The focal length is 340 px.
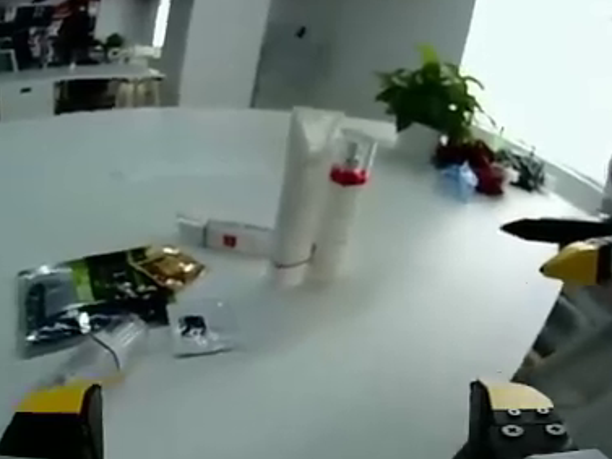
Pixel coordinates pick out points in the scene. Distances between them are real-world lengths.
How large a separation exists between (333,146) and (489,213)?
658 mm

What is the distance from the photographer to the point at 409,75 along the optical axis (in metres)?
0.988

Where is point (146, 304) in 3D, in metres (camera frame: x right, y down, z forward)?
(-0.145, 0.068, 0.286)

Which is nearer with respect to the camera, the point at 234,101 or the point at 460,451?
the point at 460,451

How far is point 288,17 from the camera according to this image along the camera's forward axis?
3.071 metres

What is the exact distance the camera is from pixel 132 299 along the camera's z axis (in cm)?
28.7

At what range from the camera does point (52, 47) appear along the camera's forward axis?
2865 millimetres

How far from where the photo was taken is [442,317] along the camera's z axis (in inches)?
14.84

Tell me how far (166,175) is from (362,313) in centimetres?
40.3

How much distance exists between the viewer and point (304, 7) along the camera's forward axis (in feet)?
9.530

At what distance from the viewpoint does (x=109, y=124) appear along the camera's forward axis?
0.789 m

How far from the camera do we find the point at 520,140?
1.929 meters

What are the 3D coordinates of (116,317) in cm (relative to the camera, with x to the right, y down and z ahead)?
(-16.6, 7.7, 26.2)

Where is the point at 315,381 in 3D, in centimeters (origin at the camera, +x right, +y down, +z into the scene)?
(1.0, 12.5, 26.2)

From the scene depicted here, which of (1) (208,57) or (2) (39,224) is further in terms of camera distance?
(1) (208,57)

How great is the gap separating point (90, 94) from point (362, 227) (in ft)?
10.582

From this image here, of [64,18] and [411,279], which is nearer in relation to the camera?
[411,279]

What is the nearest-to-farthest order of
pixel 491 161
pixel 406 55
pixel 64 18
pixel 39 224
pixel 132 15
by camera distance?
1. pixel 39 224
2. pixel 491 161
3. pixel 406 55
4. pixel 64 18
5. pixel 132 15

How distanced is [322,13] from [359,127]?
213.6 cm

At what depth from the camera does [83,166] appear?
52.2 centimetres

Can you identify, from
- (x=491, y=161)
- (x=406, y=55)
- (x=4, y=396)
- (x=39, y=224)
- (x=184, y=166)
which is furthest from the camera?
(x=406, y=55)

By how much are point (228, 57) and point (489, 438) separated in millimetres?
3013

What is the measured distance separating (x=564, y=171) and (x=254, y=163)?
201.7 centimetres
